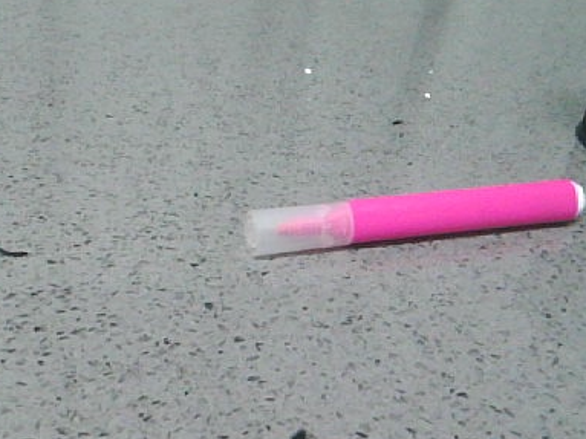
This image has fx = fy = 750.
Does the width of the pen seen at (x=416, y=216) exceed 29 millimeters?
[A] Yes [B] No
-> B
Give the 3D distance separating the bare grey counter seen at (x=58, y=338) and the pen seen at (x=416, y=216).
[A] 80 millimeters [B] 127 millimeters [C] 202 millimeters
-> B
depth of the bare grey counter seen at (x=58, y=338)
[A] 366 millimeters [B] 642 millimeters [C] 209 millimeters
-> C
